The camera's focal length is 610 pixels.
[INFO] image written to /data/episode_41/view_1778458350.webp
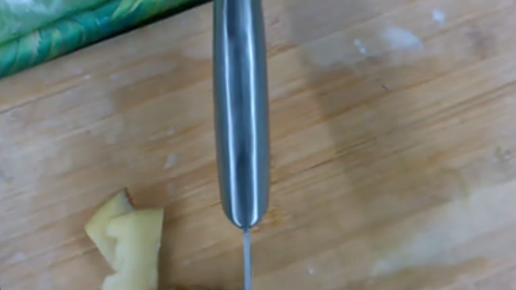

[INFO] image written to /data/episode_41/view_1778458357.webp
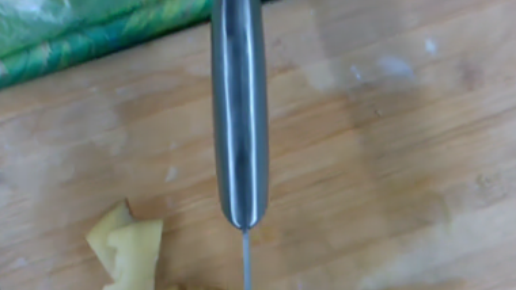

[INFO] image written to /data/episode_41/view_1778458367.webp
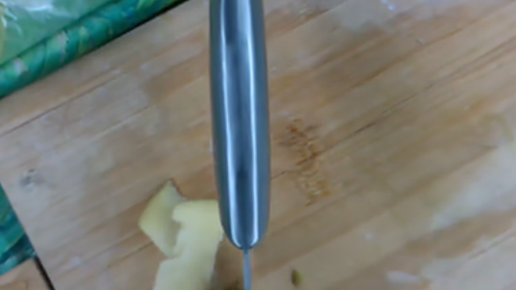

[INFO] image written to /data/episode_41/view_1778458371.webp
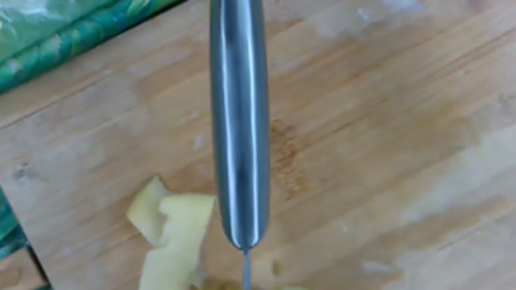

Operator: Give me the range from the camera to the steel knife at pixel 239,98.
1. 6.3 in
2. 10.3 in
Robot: 1
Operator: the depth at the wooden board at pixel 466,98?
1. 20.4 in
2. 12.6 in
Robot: 2
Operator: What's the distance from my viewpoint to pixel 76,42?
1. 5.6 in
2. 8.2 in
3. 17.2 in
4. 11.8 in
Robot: 4
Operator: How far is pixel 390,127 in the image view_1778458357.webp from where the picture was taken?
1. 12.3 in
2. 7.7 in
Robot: 1
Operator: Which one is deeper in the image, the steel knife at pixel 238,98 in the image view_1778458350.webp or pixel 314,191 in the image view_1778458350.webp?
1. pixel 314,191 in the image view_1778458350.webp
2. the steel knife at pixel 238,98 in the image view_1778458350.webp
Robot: 1
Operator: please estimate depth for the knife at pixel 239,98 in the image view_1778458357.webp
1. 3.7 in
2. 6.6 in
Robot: 2
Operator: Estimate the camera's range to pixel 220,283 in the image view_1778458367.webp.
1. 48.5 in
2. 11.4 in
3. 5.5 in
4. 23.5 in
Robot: 2
